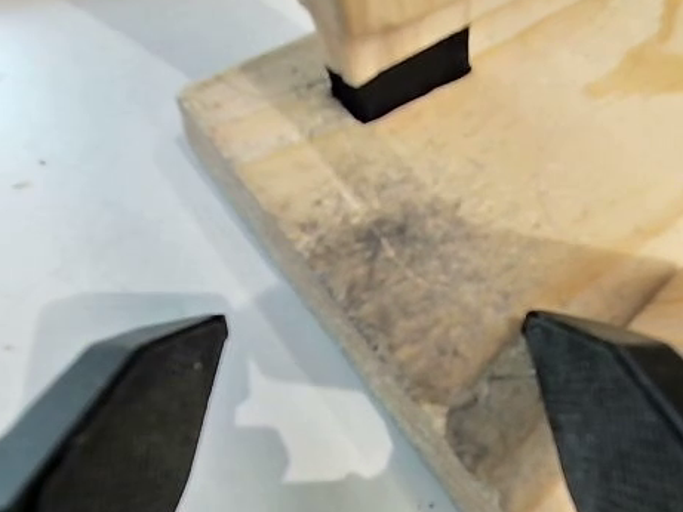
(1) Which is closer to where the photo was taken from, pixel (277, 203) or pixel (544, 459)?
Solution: pixel (544, 459)
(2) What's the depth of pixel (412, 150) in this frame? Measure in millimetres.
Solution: 132
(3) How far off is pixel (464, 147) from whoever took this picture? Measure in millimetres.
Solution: 132
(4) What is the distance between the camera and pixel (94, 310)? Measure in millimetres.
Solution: 133
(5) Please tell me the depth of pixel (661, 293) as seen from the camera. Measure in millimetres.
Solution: 101
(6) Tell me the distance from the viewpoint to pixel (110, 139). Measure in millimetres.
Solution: 167
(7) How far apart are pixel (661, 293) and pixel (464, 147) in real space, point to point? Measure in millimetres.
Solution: 63
